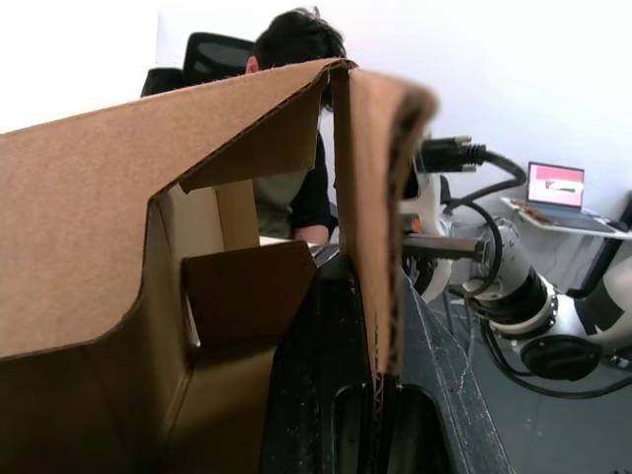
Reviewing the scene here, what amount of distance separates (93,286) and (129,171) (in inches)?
0.69

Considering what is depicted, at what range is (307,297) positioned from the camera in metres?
0.072

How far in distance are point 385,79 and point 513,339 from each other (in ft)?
1.303

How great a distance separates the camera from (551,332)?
362 millimetres

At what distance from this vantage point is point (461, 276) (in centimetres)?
35.9

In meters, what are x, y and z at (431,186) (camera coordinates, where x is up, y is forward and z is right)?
(0.029, 0.226, 0.067)

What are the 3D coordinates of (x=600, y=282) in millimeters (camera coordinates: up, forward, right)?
(-43, 347, 258)

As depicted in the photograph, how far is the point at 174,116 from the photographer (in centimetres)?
6.1

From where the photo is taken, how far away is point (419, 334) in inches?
2.62

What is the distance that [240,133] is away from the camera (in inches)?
2.26

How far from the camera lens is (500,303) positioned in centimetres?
35.9

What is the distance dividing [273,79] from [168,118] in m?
0.018

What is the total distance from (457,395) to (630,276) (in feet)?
1.153

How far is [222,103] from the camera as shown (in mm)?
61

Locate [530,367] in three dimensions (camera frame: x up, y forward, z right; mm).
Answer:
(-133, 385, 215)

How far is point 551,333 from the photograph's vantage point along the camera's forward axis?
1.186 feet

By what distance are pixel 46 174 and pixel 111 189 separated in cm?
1.2
